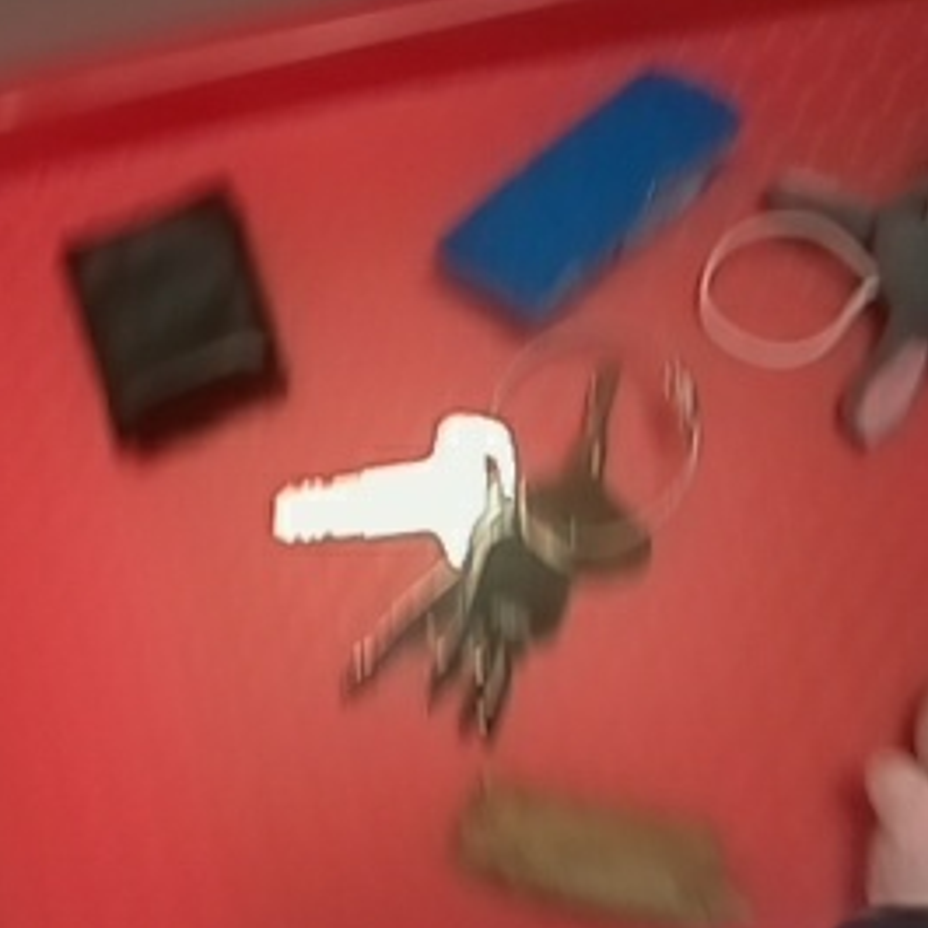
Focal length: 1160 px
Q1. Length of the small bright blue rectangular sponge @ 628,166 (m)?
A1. Measured end to end, the small bright blue rectangular sponge @ 628,166 is approximately 0.071 m.

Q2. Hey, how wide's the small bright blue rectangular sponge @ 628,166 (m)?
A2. The breadth of the small bright blue rectangular sponge @ 628,166 is about 0.028 m.

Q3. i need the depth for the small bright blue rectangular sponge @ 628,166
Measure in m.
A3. The estimated depth of the small bright blue rectangular sponge @ 628,166 from the camera is 0.258 m.

